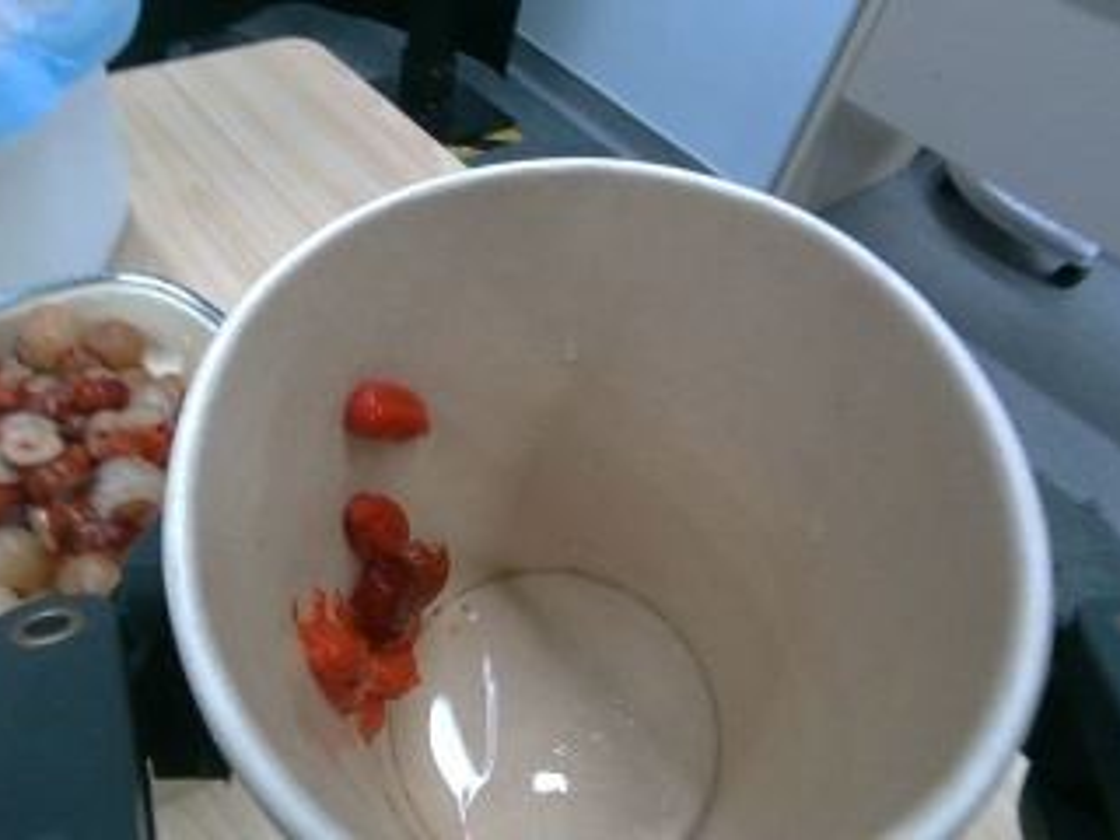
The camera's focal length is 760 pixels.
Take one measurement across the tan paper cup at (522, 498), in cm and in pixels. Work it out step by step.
Actual size ≈ 7.7 cm
Edge pixels: (173, 496), (1038, 502)
Size in the image = √((1038 − 173)² + (502 − 496)²) = 865 px
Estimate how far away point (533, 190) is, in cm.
9.5
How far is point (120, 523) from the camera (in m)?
0.209
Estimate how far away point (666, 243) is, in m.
0.097
